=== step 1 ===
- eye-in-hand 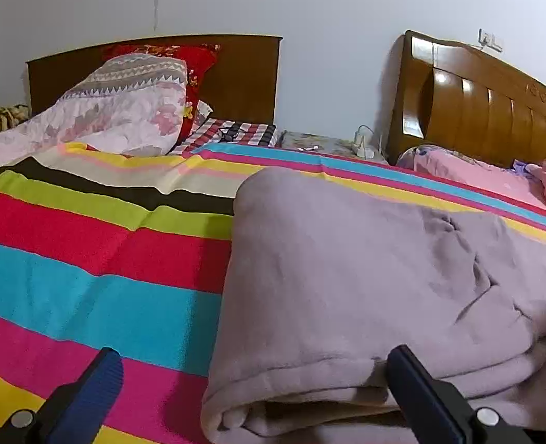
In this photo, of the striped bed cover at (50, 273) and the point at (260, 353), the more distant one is the striped bed cover at (50, 273).
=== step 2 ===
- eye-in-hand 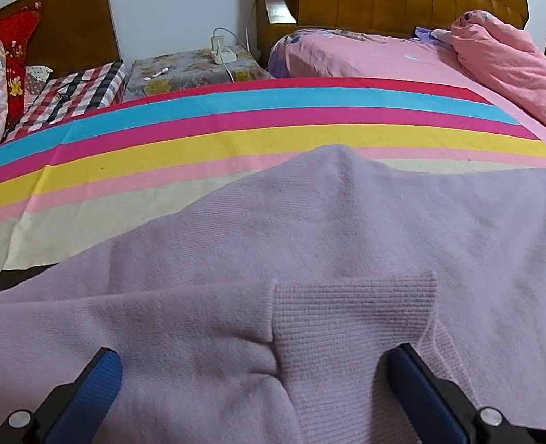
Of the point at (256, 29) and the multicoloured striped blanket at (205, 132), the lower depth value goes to the multicoloured striped blanket at (205, 132).
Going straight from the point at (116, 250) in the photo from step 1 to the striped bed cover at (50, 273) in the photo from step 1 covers 5.9 centimeters.
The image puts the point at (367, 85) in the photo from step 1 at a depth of 147.7 centimeters.
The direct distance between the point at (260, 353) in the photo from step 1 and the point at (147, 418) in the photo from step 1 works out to 6.8 centimeters.
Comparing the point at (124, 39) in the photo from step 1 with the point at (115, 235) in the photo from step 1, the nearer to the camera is the point at (115, 235) in the photo from step 1.
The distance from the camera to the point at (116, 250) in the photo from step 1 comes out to 23.6 centimeters.
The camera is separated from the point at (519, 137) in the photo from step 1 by 133.9 centimeters.
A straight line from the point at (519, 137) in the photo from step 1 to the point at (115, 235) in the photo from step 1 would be 190.8 centimeters long.
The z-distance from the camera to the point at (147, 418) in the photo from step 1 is 12.2 centimeters.
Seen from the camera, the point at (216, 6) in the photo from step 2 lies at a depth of 114.4 centimeters.
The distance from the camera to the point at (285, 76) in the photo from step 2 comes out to 105.5 centimeters.
